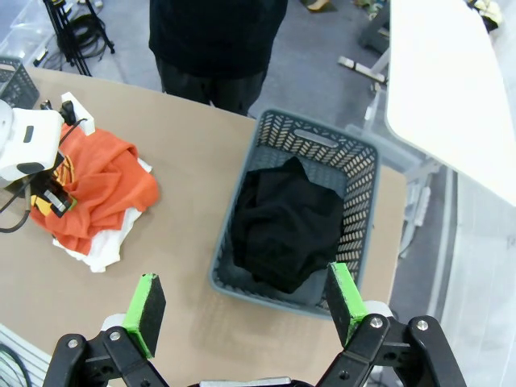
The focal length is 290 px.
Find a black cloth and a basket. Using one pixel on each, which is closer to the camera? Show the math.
Black cloth: pixel (287, 218), depth ≈ 40.3 cm
Basket: pixel (339, 161), depth ≈ 55.7 cm
Comparison: 40.3 < 55.7
Closer to the camera: black cloth
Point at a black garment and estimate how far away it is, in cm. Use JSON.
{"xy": [234, 96], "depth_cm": 83.5}
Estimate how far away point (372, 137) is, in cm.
146.8
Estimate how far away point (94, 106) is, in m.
0.552
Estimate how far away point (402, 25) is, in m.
0.792
